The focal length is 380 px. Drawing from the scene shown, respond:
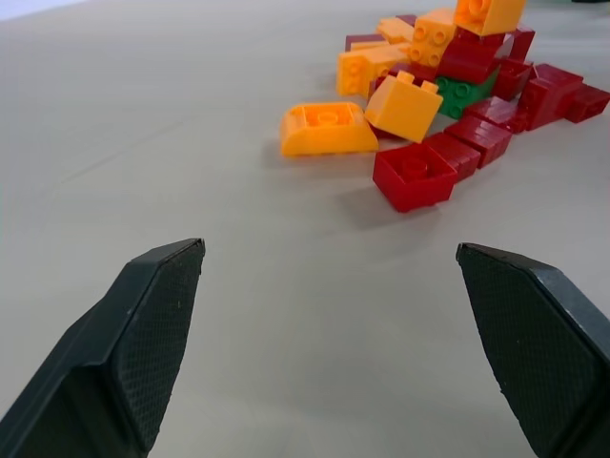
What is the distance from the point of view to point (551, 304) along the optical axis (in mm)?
66

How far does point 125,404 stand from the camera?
0.197 feet

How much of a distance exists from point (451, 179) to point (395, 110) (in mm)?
49

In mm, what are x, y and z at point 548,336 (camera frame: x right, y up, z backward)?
(44, -19, -66)

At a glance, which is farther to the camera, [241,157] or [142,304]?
[241,157]

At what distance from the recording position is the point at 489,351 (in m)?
0.086

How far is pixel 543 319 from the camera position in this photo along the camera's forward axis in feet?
0.221

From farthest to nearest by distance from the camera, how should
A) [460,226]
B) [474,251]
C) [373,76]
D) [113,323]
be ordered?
[373,76]
[460,226]
[474,251]
[113,323]

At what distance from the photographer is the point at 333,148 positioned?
9.11 inches

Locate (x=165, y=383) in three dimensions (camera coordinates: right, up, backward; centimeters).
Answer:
(-2.7, -3.0, -7.5)

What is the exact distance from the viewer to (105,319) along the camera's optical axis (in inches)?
2.45

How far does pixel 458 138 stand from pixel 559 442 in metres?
0.185

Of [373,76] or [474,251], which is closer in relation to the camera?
[474,251]

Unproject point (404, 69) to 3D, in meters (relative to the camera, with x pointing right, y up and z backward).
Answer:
(0.071, 0.114, -0.263)

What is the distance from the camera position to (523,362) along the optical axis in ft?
0.237

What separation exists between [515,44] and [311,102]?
15.6 cm

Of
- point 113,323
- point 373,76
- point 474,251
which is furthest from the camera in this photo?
point 373,76

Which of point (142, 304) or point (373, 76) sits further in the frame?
point (373, 76)

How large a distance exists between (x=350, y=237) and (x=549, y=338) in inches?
4.93

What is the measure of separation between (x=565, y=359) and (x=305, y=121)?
7.56 inches

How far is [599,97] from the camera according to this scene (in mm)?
253

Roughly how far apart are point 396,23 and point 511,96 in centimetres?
12.9

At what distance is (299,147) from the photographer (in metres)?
0.229
